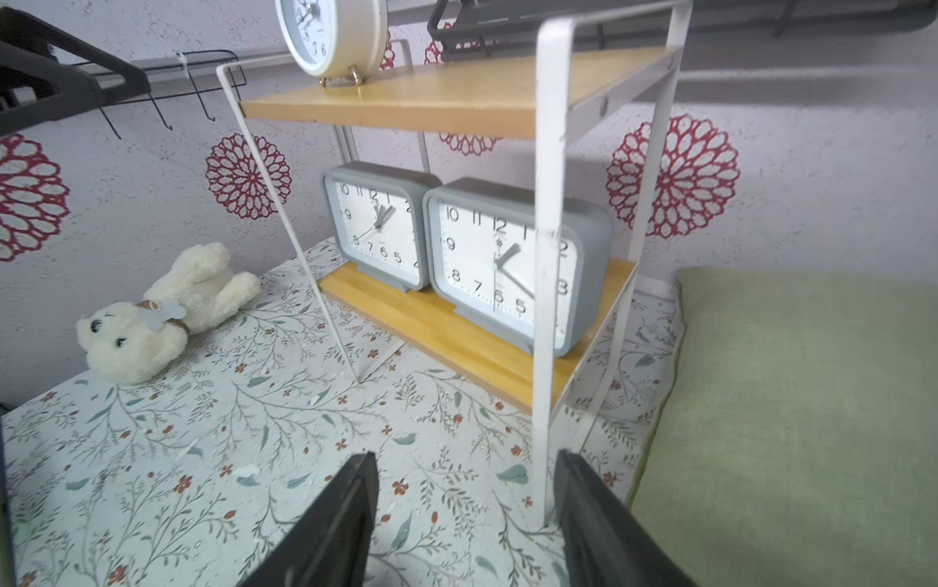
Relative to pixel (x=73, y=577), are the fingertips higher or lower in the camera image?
higher

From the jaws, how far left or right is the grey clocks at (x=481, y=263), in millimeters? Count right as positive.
12

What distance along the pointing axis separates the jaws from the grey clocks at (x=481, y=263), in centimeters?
19.2

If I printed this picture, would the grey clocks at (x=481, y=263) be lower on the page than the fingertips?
no

